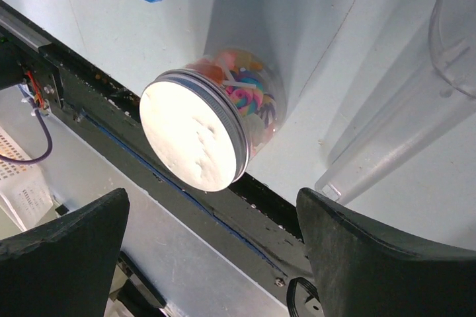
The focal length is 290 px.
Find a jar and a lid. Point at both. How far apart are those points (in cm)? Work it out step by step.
Jar: pixel (213, 104), depth ≈ 15.4 cm
Lid: pixel (190, 117), depth ≈ 16.9 cm
Offset in the image plane ≈ 1.5 cm
Depth offset = 16.9 − 15.4 = 1.5 cm
Distance = √(offset in the image plane² + depth offset²) = √(1.5² + 1.5²) = 2.1 cm
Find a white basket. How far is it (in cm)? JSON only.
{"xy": [18, 183], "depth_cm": 65.5}
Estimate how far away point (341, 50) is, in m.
0.160
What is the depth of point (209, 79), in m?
0.163
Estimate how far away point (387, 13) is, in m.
0.139
